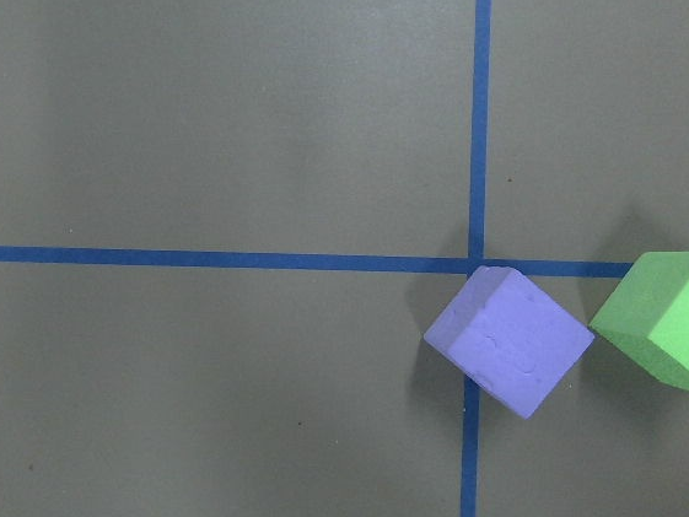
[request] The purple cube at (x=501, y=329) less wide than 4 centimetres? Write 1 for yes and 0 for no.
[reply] 0
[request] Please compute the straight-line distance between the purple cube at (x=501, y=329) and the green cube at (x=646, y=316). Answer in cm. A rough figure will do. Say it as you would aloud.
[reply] Nine centimetres
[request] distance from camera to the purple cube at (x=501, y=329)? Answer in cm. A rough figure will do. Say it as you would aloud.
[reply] Thirty-one centimetres
